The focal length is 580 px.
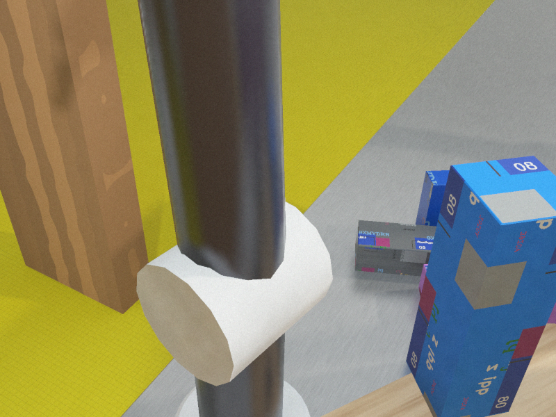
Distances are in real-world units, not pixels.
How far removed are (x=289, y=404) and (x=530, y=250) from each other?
218 millimetres

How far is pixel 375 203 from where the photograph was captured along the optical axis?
0.737 meters

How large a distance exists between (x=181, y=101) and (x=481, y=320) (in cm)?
27.3

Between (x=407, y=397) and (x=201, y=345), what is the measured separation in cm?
25.6

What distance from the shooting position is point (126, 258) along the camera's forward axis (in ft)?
5.625

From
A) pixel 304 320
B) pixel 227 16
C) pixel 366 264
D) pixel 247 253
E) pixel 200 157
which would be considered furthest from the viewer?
pixel 366 264

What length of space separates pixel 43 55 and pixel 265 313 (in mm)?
1211

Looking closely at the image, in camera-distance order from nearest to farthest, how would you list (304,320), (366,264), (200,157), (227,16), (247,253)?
1. (227,16)
2. (200,157)
3. (247,253)
4. (304,320)
5. (366,264)

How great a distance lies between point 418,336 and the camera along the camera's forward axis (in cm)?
50.4

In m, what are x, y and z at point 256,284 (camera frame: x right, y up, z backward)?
(-0.012, -0.042, -0.319)

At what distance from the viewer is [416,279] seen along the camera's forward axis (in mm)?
628

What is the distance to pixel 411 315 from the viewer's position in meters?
0.587

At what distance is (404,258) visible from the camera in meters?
0.619

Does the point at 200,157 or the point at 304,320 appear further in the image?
the point at 304,320

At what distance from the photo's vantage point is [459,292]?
0.419 m

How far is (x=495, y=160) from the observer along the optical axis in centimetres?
41.4

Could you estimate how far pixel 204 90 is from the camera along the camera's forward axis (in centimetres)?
25.2

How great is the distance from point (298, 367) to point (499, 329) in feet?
0.622

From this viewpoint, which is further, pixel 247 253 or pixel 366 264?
pixel 366 264

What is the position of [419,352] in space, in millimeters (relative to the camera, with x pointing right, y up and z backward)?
(123, -125, -506)

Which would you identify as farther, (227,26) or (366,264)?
(366,264)

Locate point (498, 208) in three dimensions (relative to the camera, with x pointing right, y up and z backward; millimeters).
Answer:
(140, 0, -369)

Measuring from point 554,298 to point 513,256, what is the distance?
0.067 m
